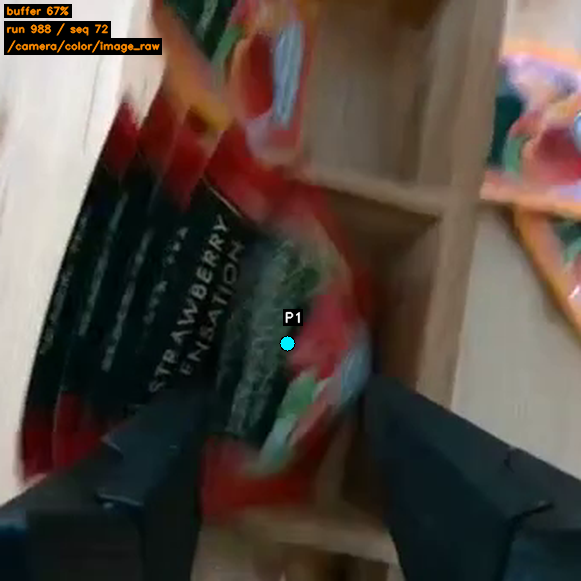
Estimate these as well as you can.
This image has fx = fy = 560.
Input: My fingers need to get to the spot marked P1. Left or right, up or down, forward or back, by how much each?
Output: Left by 0.2 cm / up by 0.8 cm / forward by 1.2 cm
